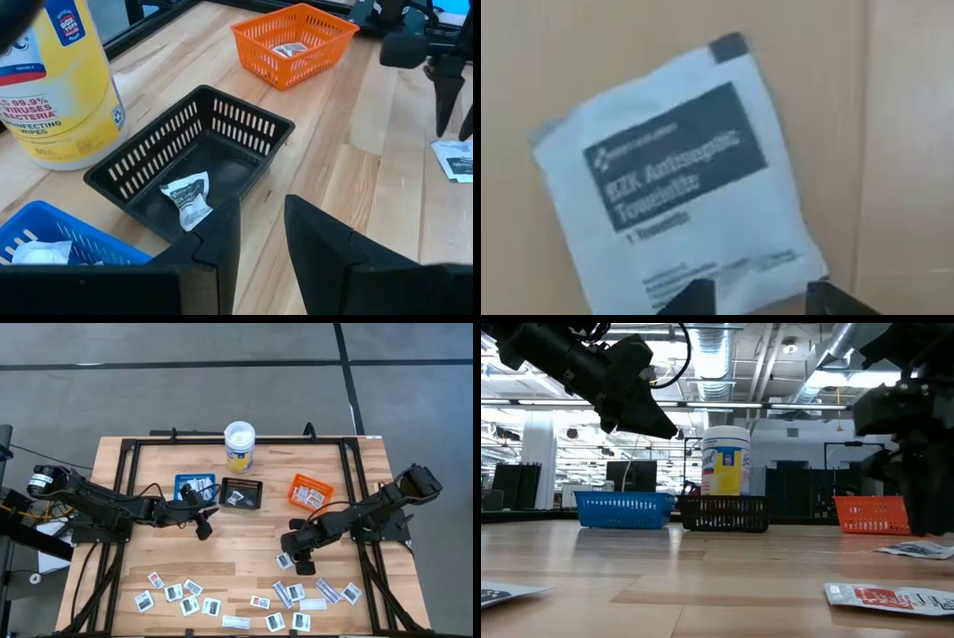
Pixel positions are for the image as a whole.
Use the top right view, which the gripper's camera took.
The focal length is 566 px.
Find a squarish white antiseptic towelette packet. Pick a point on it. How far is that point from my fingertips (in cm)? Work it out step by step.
Where the fingertips would meet: pixel (762, 302), depth ≈ 10.9 cm
Squarish white antiseptic towelette packet: pixel (680, 202), depth ≈ 12.0 cm
Ahead = object depth − fingertip depth = 12.0 − 10.9 = 1.1 cm
Right of the fingertips ≈ -1.6 cm
Down from the fingertips ≈ -1.9 cm
Total distance = √(ahead² + right² + down²) = √(1.1² + (-1.6)² + (-1.9)²) = 2.7 cm
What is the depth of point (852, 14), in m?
0.115
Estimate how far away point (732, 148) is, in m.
0.119
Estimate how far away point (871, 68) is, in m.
0.115
